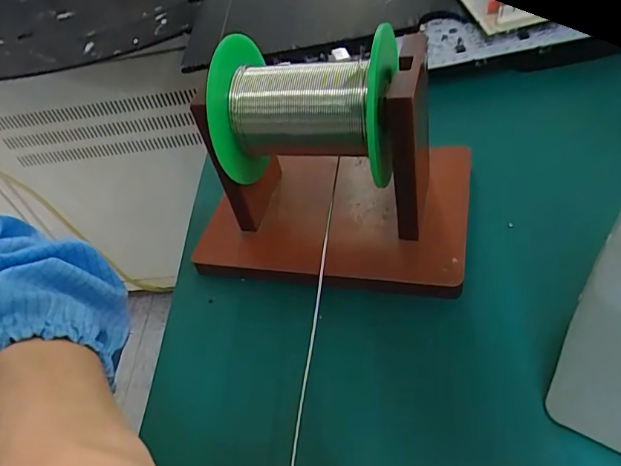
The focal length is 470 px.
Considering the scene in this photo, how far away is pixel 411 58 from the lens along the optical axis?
0.192 metres

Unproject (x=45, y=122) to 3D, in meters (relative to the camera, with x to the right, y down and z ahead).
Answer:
(-0.455, -0.190, 0.814)

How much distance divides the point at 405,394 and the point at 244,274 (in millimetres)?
99

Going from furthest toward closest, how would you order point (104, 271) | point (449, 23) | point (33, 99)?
point (33, 99) > point (449, 23) > point (104, 271)

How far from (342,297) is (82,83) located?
2.260 ft

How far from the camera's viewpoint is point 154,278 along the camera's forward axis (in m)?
1.115

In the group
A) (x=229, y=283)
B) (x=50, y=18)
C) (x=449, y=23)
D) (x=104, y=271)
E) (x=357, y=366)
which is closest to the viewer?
(x=357, y=366)

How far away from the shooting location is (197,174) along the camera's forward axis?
2.846 feet

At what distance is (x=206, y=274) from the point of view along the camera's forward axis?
25.6 cm

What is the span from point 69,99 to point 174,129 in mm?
172

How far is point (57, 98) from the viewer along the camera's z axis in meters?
0.774

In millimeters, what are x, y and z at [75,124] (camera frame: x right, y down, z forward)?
(-403, -187, 812)

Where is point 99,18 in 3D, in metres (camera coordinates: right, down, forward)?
(-0.351, -0.356, 0.786)

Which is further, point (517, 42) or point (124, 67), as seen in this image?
point (124, 67)

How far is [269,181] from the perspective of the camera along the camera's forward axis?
26.2cm

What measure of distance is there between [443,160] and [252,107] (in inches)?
4.33

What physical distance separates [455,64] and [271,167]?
6.03 inches

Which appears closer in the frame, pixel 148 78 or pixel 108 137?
pixel 148 78

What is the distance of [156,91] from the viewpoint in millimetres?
744

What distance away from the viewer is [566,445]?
0.169 metres

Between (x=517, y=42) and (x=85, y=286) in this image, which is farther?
(x=517, y=42)

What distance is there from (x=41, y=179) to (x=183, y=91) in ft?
1.151

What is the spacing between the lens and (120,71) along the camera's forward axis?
71.6 centimetres
